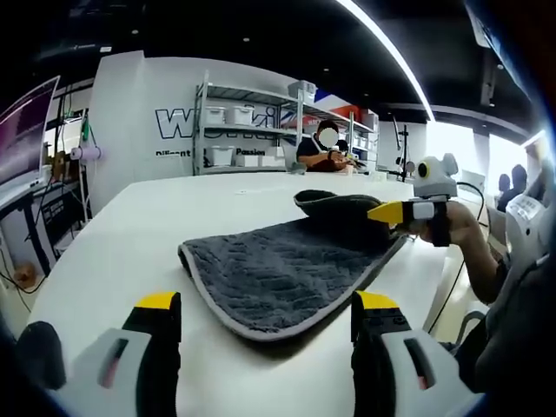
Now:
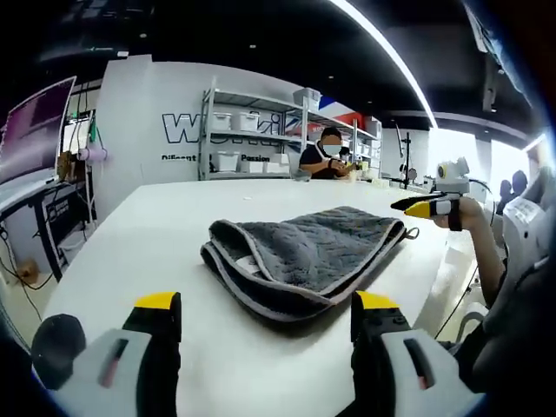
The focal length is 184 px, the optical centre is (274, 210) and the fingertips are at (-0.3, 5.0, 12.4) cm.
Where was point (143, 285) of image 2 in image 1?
[125, 290]
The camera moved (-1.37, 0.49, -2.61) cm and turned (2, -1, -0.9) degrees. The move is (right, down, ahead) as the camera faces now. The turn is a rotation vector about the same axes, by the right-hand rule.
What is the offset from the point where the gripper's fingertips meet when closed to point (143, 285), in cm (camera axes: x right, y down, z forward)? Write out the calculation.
In image 1: (125, 290)
Lens distortion: too large to triangulate
Estimated depth: about 17.0 cm
Right of the camera: about -16.2 cm
Down from the camera: about 9.3 cm
From the fingertips = (right, down, depth) - fingertips = (-16.2, 9.3, 17.0) - (-0.3, 5.0, 12.4) = (-15.9, 4.3, 4.6) cm
If I closed now, would that point be between the fingertips? no
